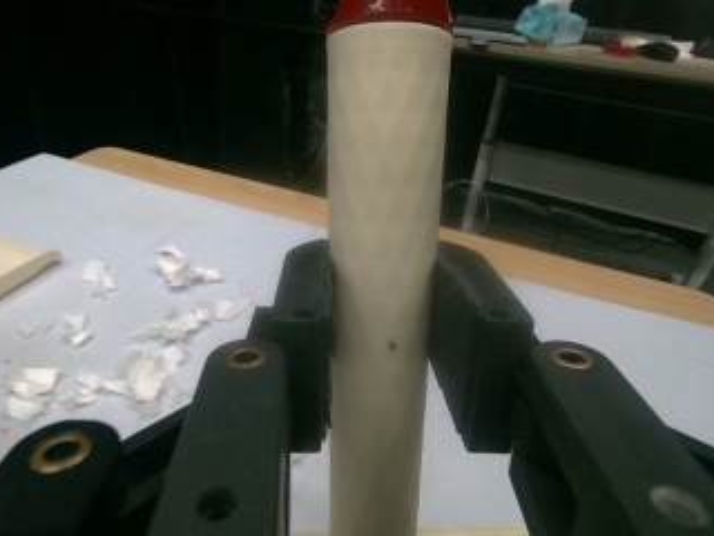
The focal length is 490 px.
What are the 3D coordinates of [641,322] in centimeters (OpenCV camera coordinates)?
(23.8, 4.6, 41.3)

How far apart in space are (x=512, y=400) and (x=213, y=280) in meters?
0.374

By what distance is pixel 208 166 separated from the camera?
5.406ft

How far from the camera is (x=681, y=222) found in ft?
5.176

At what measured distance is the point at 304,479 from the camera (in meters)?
0.273

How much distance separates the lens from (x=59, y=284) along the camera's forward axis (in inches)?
15.63

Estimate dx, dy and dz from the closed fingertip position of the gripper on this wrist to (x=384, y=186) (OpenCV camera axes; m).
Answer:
(0.000, -0.021, -0.026)

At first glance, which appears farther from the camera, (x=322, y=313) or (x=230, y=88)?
(x=230, y=88)

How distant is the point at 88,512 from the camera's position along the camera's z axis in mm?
50

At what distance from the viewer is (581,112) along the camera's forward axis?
1518 mm

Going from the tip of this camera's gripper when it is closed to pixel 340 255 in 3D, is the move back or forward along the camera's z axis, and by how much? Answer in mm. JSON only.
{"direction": "back", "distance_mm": 19}

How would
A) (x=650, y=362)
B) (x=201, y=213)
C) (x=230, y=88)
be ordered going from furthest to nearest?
(x=230, y=88)
(x=201, y=213)
(x=650, y=362)

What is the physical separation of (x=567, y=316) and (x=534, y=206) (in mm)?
1516

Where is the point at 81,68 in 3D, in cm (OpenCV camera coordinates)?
(-73.0, -52.9, 125.0)

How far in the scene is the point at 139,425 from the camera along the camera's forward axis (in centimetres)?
29.2

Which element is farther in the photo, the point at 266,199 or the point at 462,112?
the point at 462,112

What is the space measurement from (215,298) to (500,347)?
35.4 centimetres

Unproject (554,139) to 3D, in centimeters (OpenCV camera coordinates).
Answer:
(64.0, -41.7, 159.3)

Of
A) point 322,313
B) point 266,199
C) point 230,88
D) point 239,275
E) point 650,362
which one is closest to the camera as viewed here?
point 322,313

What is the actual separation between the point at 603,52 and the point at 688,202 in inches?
26.79

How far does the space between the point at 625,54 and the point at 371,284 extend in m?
1.298

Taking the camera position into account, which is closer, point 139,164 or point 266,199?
point 266,199

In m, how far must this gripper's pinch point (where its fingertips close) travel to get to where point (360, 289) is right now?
0.021

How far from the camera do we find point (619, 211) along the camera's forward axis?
1635mm

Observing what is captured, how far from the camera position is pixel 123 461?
61 millimetres

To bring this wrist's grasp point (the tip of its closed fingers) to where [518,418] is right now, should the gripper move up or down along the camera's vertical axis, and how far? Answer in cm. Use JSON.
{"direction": "down", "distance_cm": 1.7}

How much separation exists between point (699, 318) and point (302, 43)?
1521 mm
